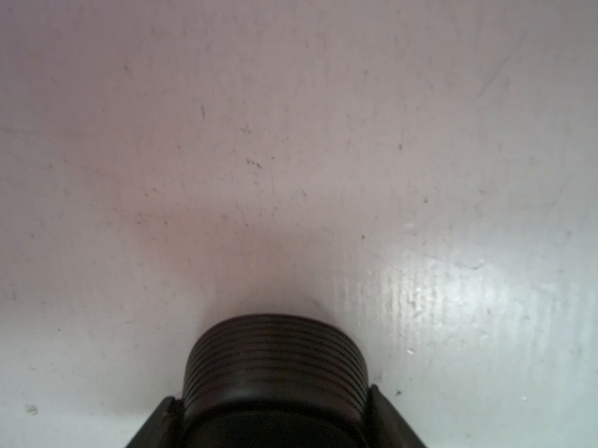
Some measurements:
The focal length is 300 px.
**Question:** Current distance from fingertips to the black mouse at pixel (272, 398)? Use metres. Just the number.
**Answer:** 0.02

